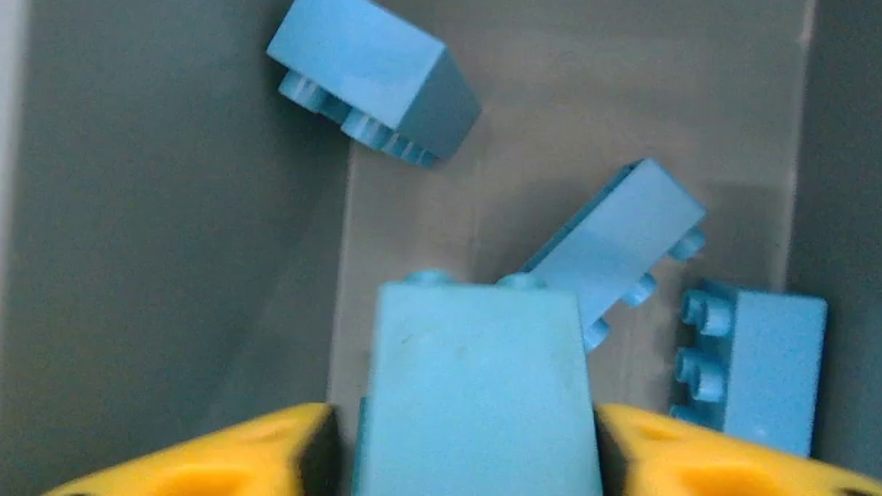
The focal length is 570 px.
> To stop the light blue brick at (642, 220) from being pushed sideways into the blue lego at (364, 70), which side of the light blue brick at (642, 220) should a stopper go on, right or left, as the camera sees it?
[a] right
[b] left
b
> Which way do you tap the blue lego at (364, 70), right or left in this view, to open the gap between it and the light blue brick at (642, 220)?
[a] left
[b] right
a
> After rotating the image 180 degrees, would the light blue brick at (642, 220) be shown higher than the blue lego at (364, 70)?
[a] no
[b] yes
b
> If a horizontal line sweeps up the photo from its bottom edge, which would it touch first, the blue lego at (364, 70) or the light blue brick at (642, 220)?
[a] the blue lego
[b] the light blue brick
b
